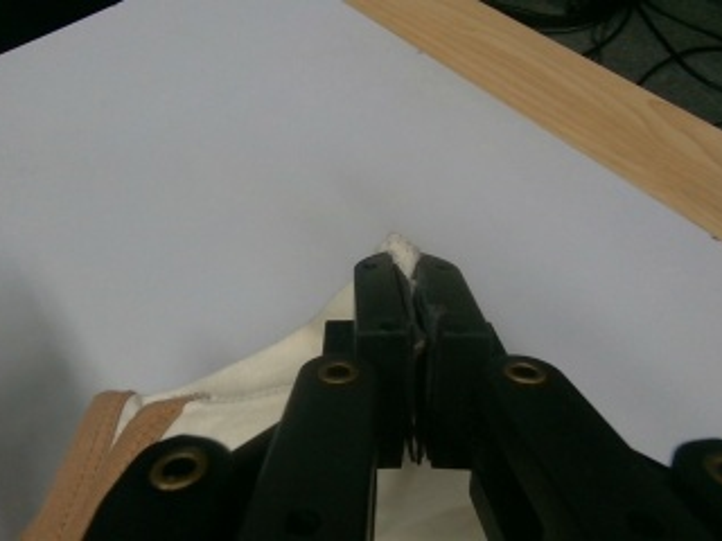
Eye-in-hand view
(1) depth check: point column 617, row 68 vs point column 95, row 145, which is farther
(a) point column 617, row 68
(b) point column 95, row 145
Solution: (a) point column 617, row 68
(2) depth check: point column 682, row 235 vs point column 73, row 98, which is farther
(a) point column 682, row 235
(b) point column 73, row 98
Solution: (b) point column 73, row 98
(3) depth check: point column 574, row 57 vs point column 59, row 210, which is farther
(a) point column 574, row 57
(b) point column 59, row 210
Solution: (a) point column 574, row 57
(4) How far does the camera sit from point column 328, row 163?
(a) 144 mm
(b) 266 mm
(c) 78 mm
(d) 43 mm
Solution: (b) 266 mm
